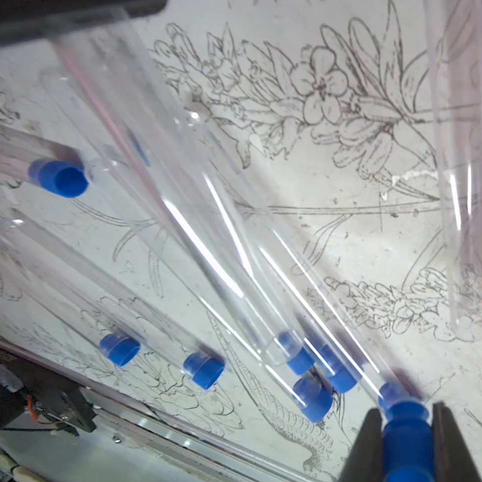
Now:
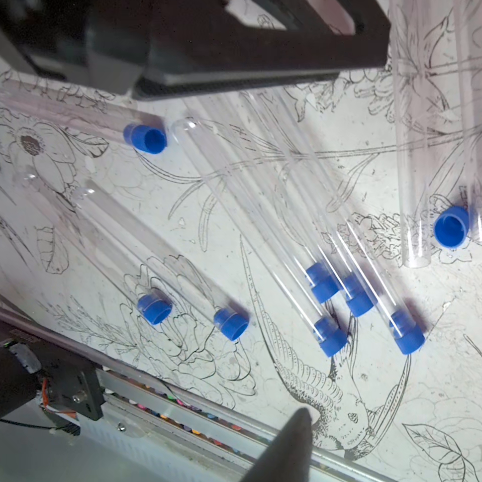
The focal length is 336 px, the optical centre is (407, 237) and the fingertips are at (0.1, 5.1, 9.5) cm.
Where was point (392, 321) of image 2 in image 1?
[380, 394]
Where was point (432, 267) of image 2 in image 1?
[425, 342]
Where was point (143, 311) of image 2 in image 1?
[107, 352]
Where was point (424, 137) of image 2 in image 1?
[410, 200]
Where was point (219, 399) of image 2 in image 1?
[207, 427]
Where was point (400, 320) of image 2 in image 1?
[390, 393]
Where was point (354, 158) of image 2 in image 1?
[321, 217]
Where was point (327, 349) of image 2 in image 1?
[308, 413]
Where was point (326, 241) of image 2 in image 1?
[296, 303]
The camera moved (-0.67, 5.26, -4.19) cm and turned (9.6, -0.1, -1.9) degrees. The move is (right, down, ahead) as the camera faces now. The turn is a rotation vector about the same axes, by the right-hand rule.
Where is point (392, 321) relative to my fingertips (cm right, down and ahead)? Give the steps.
Same point in image 1: (380, 394)
Lens distortion: small
Corrected for the turn = (380, 394) rotated by (-9.6, 0.1, 1.9) degrees = (371, 468)
Parallax in y = 468 - 321 = 147 px
Pixels from centre = 468 - 237 = 231 px
Depth = (focal length * move down - pixels from centre * move ahead) / parallax = (336 * 5.26 - 231 * (-4.19)) / 147 = (1767.36 - (-967.89)) / 147 = 2735.25 / 147 = 18.6 cm
Right of the camera ~ -0.8 cm
Down from the camera ~ 4.3 cm
From the fingertips = (right, down, depth) - fingertips = (-0.8, 4.3, 18.6) - (0.1, 5.1, 9.5) = (-0.9, -0.8, 9.1) cm
Between the fingers? no
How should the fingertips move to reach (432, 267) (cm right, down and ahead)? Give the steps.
Same point in image 1: (425, 342)
Lens distortion: small
Corrected for the turn = (425, 342) rotated by (-9.6, 0.1, 1.9) degrees = (422, 408)
Parallax in y = 408 - 267 = 141 px
Pixels from centre = 408 - 237 = 171 px
Depth = (focal length * move down - pixels from centre * move ahead) / parallax = (336 * 5.26 - 171 * (-4.19)) / 141 = (1767.36 - (-716.49)) / 141 = 2483.85 / 141 = 17.6 cm
Right of the camera = (x - centre x) * depth / focal length = (432 - 407) * 17.6 / 336 = 1.3 cm
Down from the camera = (y - centre y) * depth / focal length = (267 - 237) * 17.6 / 336 = 1.6 cm
From the fingertips = (right, down, depth) - fingertips = (1.3, 1.6, 17.6) - (0.1, 5.1, 9.5) = (1.2, -3.5, 8.1) cm
Between the fingers? no
